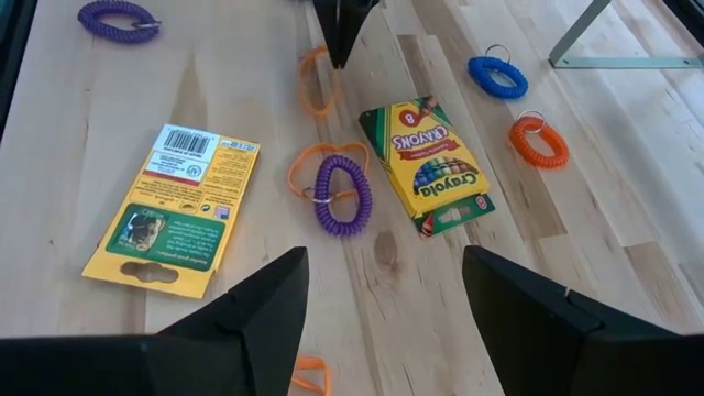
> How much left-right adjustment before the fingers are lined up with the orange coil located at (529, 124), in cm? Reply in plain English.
Laterally, the orange coil located at (529, 124) lies away from the gripper tips by 14.4 centimeters right.
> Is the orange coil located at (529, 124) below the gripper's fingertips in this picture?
No.
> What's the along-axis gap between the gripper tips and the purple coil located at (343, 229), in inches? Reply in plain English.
The purple coil located at (343, 229) lies ahead of the gripper tips, along the gripper axis, by 5.0 inches.
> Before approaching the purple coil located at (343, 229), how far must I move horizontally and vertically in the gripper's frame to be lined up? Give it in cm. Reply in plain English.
The in-plane displacement from the gripper axis to the purple coil located at (343, 229) amounts to 2.2 centimeters left and 5.3 centimeters down.
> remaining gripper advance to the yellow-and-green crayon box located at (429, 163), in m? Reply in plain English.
To be level with the yellow-and-green crayon box located at (429, 163), the gripper must still advance 0.176 meters.
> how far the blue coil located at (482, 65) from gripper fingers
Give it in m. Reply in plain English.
The blue coil located at (482, 65) is located 0.302 meters from the end effector's fingertips.
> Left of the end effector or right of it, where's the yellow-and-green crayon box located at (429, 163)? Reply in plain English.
Aligning the TCP with the yellow-and-green crayon box located at (429, 163) requires a shift to the right.
